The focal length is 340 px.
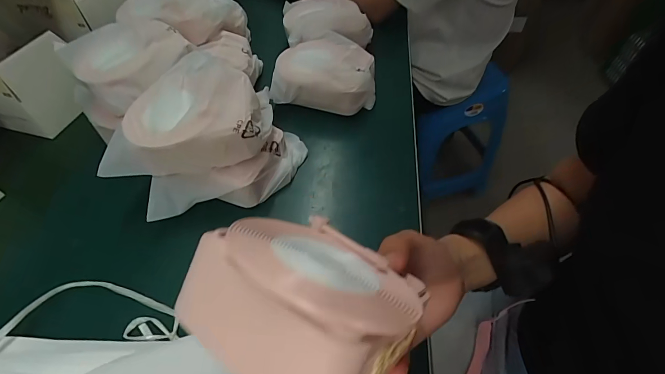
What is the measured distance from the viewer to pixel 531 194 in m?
0.384

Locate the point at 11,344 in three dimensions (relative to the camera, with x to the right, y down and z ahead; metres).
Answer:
(-0.285, 0.139, 0.291)

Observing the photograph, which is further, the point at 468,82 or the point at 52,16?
the point at 468,82

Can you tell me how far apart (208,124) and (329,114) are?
20.0 centimetres

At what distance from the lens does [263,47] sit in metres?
1.077

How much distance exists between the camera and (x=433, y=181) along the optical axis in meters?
1.095

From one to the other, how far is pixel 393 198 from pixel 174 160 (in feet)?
0.833

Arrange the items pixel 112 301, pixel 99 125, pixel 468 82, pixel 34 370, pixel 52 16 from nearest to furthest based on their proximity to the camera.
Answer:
pixel 34 370 → pixel 112 301 → pixel 99 125 → pixel 52 16 → pixel 468 82

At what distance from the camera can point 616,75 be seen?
5.339 ft

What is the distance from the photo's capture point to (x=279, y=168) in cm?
40.0

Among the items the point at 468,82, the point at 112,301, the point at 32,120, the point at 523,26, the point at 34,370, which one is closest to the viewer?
the point at 34,370

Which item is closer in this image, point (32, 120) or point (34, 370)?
point (34, 370)

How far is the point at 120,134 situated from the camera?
330 mm

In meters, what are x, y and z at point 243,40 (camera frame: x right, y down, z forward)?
(-0.138, -0.227, 0.515)

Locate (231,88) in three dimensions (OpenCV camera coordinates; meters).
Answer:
(-0.108, -0.106, 0.357)

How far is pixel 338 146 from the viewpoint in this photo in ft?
1.468

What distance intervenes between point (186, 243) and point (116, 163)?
4.51 inches

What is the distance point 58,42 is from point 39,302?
33.1cm

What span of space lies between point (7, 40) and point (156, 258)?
1.501 feet

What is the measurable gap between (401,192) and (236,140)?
8.27 inches

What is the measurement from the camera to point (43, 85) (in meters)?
0.408

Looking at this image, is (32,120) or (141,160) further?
(32,120)

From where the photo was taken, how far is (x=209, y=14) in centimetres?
48.9
